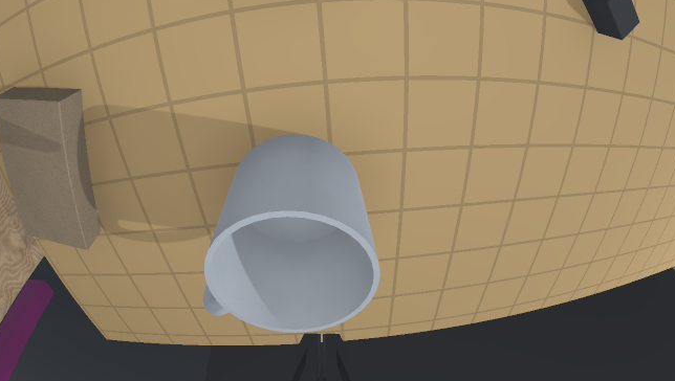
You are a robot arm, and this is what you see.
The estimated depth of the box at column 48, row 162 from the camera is 0.16 m.
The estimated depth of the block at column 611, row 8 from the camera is 0.13 m.
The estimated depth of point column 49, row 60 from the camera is 0.15 m.
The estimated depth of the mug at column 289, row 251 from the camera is 0.23 m.
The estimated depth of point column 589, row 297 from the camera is 0.70 m.
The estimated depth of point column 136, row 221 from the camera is 0.22 m.
